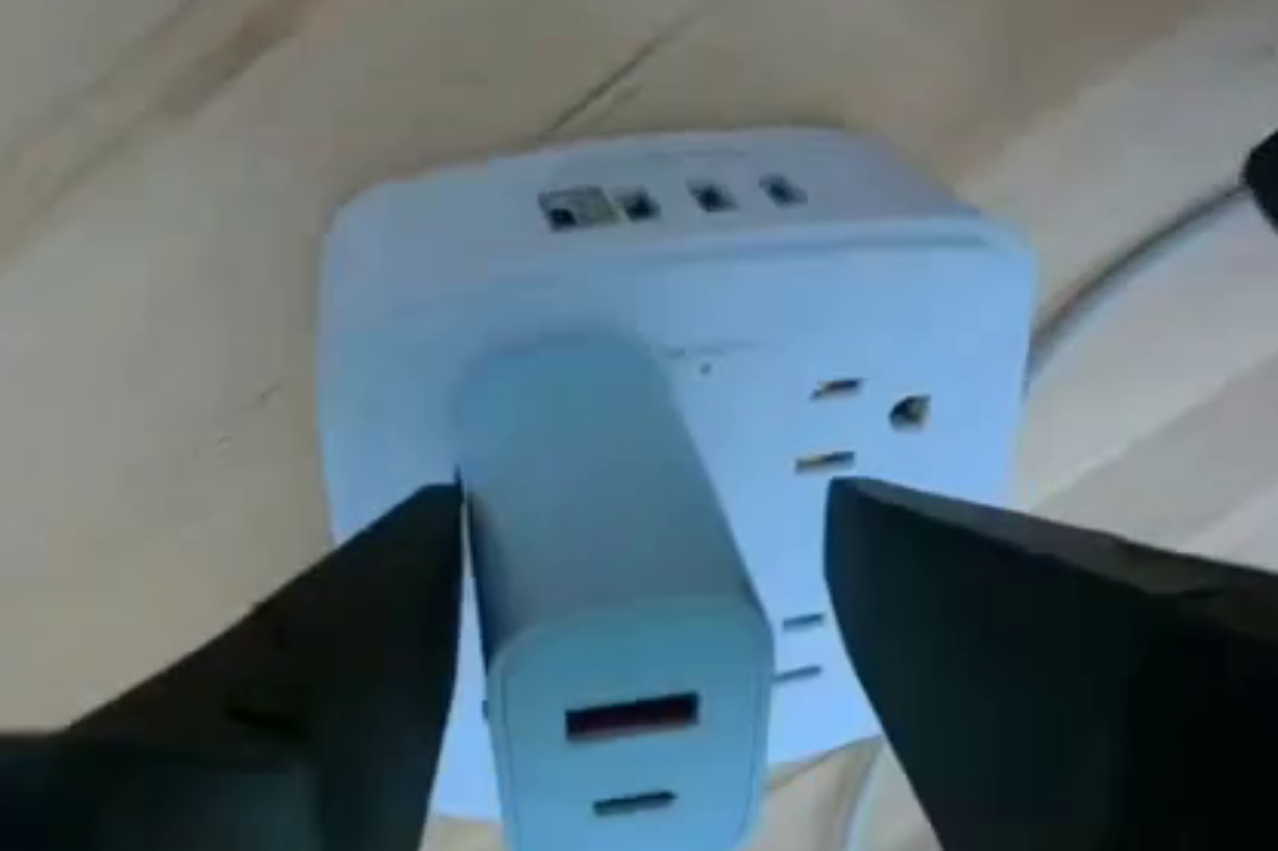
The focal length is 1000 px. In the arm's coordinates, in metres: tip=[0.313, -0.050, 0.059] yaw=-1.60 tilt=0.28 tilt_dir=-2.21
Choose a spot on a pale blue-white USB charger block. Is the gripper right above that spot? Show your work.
Pale blue-white USB charger block: pixel (594, 597)
Spot straight below the gripper: (635, 518)
Offset right in the picture ≈ -0.009 m
Offset up in the picture ≈ 0.005 m (as if seen from straight overhead; perspective puts the point's pixel below the landing spot)
Picture right, in the arm's axes = (cos(yaw), sin(yaw)) = (cos(-1.60), sin(-1.60)) = (-0.029, -1.000)
Picture up, in the arm's axes = (-sin(yaw), cos(yaw)) = (1.000, -0.029)
Move = offset right × picture right + offset up × picture up = -0.009 × (-0.029, -1.000) + 0.005 × (1.000, -0.029) = (0.005, 0.009) m
Goal = tip + move = (0.313, -0.050) + (0.005, 0.009) = (0.318, -0.041) m
Distance to move = √(0.005² + 0.009²) = 0.010 m
Lined up (within 0.02 m)? 0.010 < 0.02, so yes
